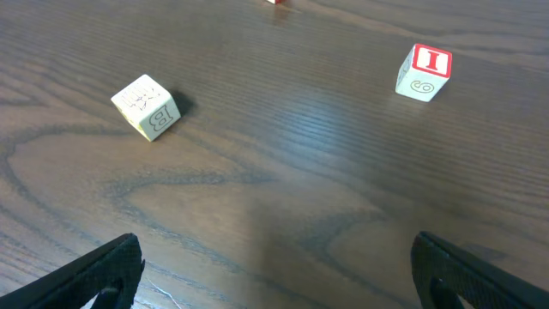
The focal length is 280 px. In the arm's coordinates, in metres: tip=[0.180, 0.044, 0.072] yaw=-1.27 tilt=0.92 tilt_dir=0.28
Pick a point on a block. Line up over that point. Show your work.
Block: pixel (425, 68)
Spot straight below the gripper: (268, 276)
Gap right in the image ≈ 0.119 m
Gap up in the image ≈ 0.143 m
Image right, in the arm's axes = (cos(yaw), sin(yaw)) = (cos(-1.27), sin(-1.27)) = (0.296, -0.955)
Image up, in the arm's axes = (-sin(yaw), cos(yaw)) = (0.955, 0.296)
Move = gap right × image right + gap up × image up = 0.119 × (0.296, -0.955) + 0.143 × (0.955, 0.296) = (0.172, -0.071) m
Goal = tip + move = (0.180, 0.044) + (0.172, -0.071) = (0.352, -0.027) m
Length of the move = √(0.172² + (-0.071)²) = 0.186 m
Lined up before the move (within 0.02 m)? 0.186 ≥ 0.02, so no
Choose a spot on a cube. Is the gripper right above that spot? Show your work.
Cube: pixel (143, 102)
Spot straight below the gripper: (268, 276)
Gap right in the image ≈ -0.087 m
Gap up in the image ≈ 0.107 m
Image right, in the arm's axes = (cos(yaw), sin(yaw)) = (cos(-1.27), sin(-1.27)) = (0.296, -0.955)
Image up, in the arm's axes = (-sin(yaw), cos(yaw)) = (0.955, 0.296)
Move = gap right × image right + gap up × image up = -0.087 × (0.296, -0.955) + 0.107 × (0.955, 0.296) = (0.076, 0.115) m
Goal = tip + move = (0.180, 0.044) + (0.076, 0.115) = (0.256, 0.159) m
Length of the move = √(0.076² + 0.115²) = 0.138 m
Lined up (within 0.02 m)? 0.138 ≥ 0.02, so no
